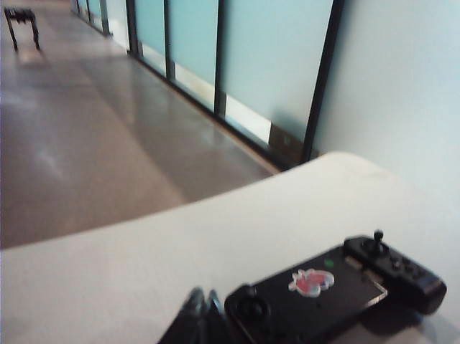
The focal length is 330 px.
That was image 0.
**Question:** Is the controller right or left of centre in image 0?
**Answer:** right

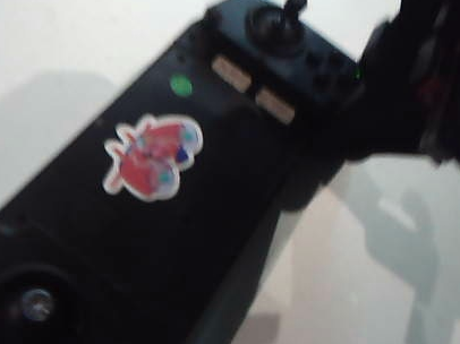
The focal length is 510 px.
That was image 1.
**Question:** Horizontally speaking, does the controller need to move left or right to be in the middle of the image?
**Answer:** right

